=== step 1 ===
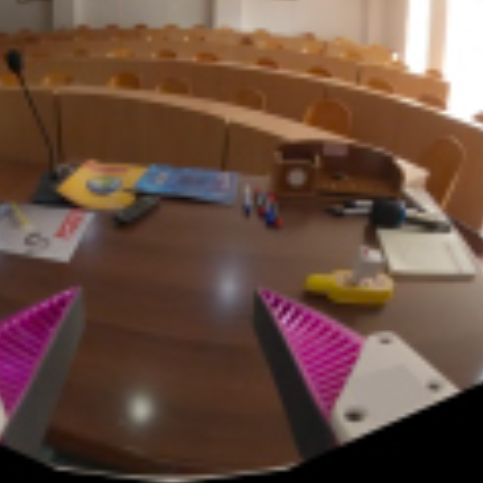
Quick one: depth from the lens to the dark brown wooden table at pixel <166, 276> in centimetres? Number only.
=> 68.9
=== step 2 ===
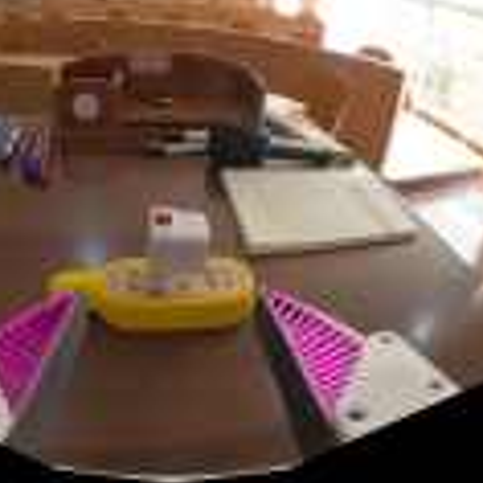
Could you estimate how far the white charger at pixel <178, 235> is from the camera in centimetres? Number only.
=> 26.5
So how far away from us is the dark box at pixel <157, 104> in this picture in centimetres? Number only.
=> 65.4
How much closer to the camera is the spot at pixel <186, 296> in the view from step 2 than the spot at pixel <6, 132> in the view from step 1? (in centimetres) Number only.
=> 251.8
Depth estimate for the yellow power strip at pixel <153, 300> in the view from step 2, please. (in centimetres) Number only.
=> 29.0
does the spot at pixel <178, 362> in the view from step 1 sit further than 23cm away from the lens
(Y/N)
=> Y
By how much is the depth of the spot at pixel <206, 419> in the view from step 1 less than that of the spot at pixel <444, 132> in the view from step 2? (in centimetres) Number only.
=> 341.7
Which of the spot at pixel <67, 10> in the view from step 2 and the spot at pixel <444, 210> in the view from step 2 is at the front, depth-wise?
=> spot at pixel <444, 210> in the view from step 2
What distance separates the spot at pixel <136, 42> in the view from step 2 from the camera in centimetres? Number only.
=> 251.1
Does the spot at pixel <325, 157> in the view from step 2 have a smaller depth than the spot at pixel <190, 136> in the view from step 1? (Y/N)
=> Y
